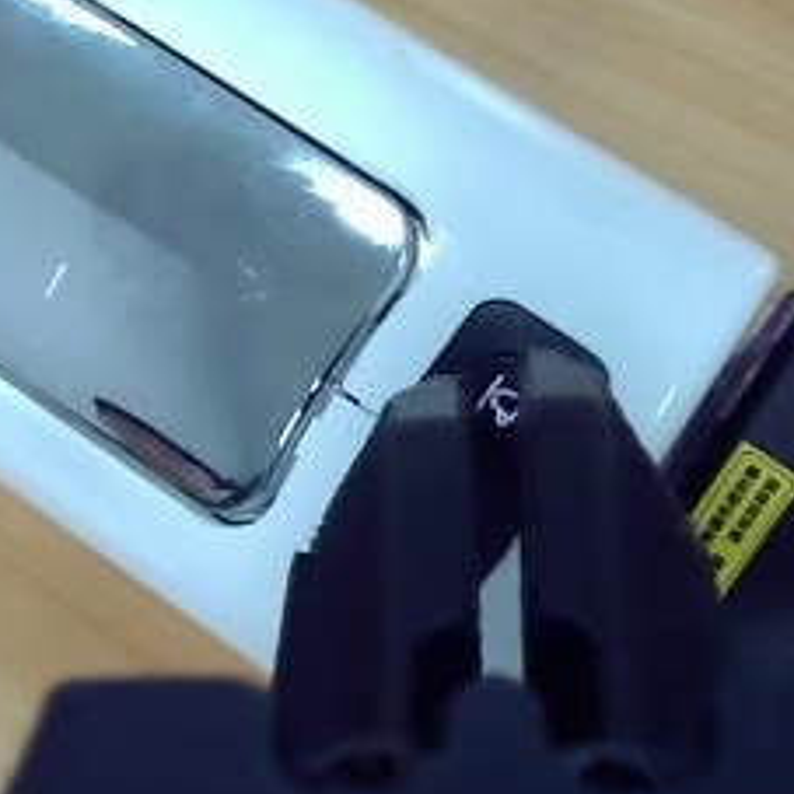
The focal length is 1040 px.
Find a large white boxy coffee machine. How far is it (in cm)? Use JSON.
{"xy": [78, 173], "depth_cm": 13.7}
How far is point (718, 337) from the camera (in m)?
0.13
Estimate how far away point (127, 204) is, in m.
0.14
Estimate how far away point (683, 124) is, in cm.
34.4
